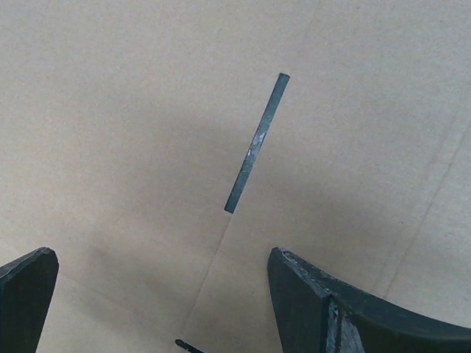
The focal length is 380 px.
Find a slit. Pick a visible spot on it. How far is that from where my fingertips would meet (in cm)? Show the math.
Where the fingertips would meet: pixel (159, 257), depth ≈ 14.9 cm
Slit: pixel (256, 142), depth ≈ 15.5 cm
Ahead = object depth - fingertip depth = 15.5 - 14.9 = 0.6 cm
Right of the fingertips ≈ 3.9 cm
Down from the fingertips ≈ -4.6 cm
Straight-line distance = √(ahead² + right² + down²) = √(0.6² + 3.9² + (-4.6)²) = 6.1 cm
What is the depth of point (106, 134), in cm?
17.6
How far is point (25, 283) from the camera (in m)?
0.120
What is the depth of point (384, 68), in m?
0.140
